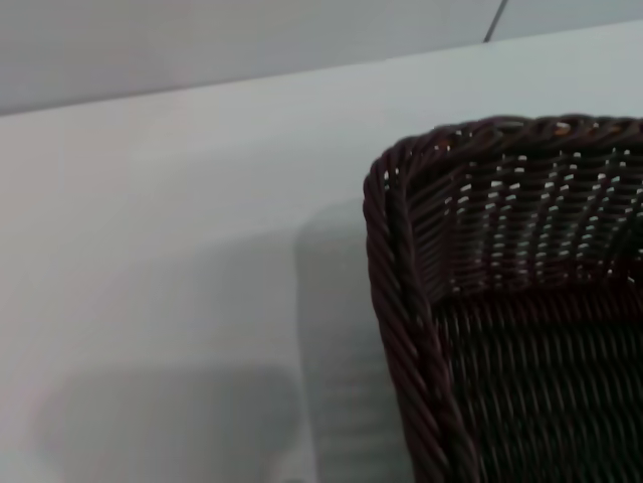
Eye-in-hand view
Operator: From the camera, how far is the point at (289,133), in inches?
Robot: 17.7 inches
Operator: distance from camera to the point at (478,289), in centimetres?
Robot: 38.8 centimetres
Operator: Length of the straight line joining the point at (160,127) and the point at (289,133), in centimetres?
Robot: 9.3 centimetres
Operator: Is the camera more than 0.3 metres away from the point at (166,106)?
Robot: yes
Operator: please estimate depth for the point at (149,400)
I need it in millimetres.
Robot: 348 millimetres
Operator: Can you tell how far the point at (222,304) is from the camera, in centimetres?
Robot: 38.0 centimetres
